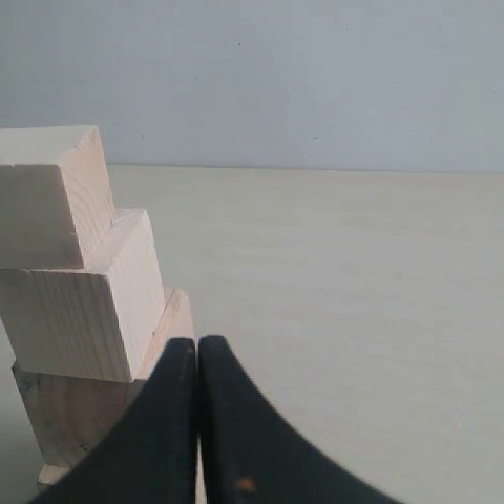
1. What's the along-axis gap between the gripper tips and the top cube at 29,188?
About 5.7 cm, forward only.
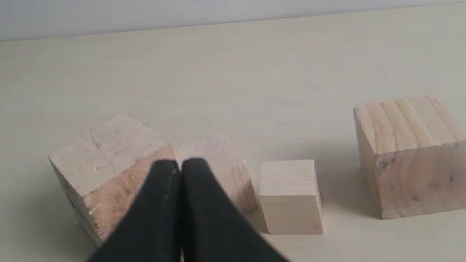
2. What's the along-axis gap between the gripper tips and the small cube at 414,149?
About 17.6 cm, forward only.
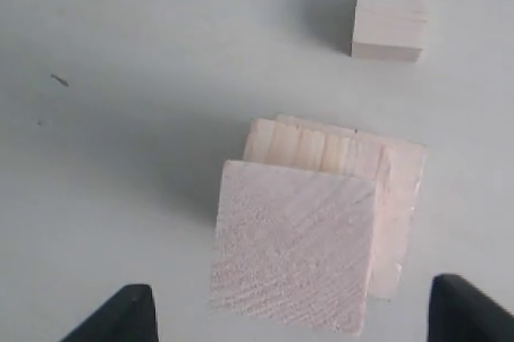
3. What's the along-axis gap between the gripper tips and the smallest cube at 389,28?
About 22.6 cm, forward only.
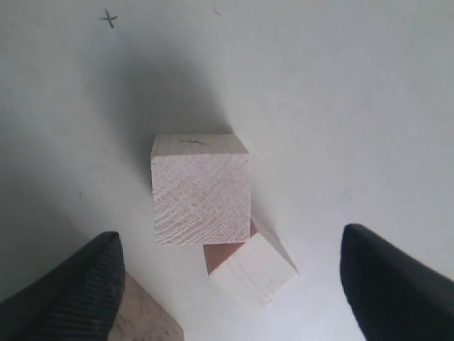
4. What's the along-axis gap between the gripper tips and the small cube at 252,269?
About 6.7 cm, forward only.
